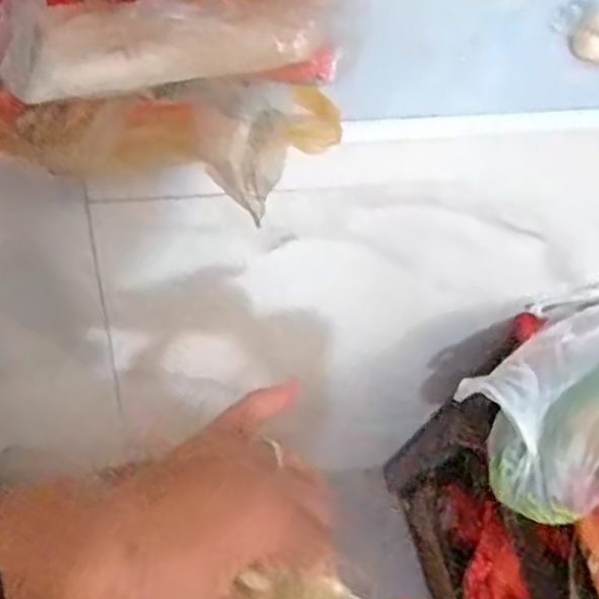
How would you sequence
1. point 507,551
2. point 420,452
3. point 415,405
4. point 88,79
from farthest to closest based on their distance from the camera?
point 420,452, point 415,405, point 507,551, point 88,79

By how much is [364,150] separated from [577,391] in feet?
1.219

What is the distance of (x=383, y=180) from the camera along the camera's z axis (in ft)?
1.706

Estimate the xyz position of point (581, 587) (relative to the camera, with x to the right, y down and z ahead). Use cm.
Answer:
(26.3, 27.0, 72.2)

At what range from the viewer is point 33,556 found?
0.272m

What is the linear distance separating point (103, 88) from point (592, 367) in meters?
0.557

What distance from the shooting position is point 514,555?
0.941 meters

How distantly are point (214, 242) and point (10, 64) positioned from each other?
235 millimetres

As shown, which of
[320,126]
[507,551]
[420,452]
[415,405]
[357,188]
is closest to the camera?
[320,126]

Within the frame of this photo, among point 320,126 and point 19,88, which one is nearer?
point 19,88

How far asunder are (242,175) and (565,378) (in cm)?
48.6

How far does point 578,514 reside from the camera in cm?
70.4

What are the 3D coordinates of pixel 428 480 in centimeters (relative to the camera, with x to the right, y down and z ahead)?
(20.2, 28.6, 119.0)

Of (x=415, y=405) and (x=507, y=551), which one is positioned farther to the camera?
(x=415, y=405)

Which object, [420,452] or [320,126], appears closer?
[320,126]

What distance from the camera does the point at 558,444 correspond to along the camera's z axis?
713 mm

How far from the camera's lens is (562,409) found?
71.9 cm

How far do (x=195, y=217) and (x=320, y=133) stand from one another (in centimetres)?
14.4

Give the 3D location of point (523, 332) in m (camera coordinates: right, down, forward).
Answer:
(0.234, 0.034, 0.790)

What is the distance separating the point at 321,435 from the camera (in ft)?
3.535

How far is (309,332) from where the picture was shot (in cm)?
75.5

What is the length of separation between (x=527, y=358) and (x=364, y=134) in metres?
0.362

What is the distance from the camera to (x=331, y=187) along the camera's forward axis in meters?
0.517
